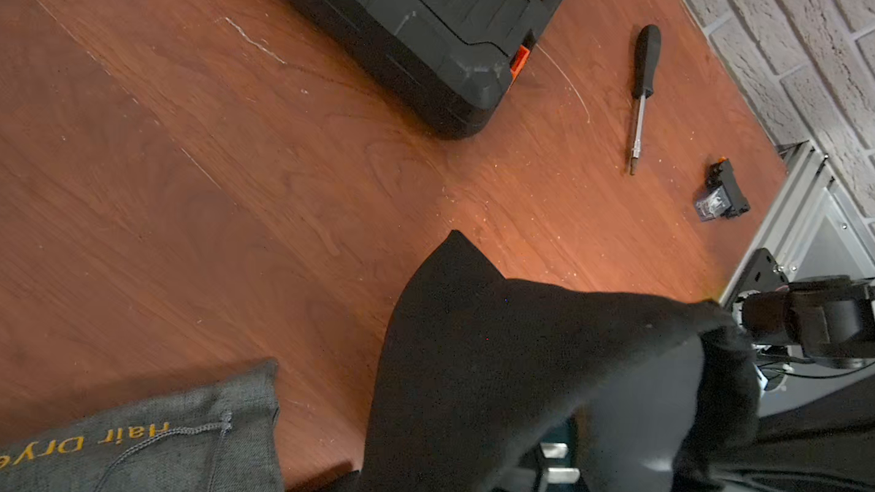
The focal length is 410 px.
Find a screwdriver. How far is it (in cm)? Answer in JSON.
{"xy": [650, 34], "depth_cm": 49.4}
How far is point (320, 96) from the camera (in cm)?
35.7
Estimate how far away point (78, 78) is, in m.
0.294
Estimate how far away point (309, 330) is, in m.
0.337
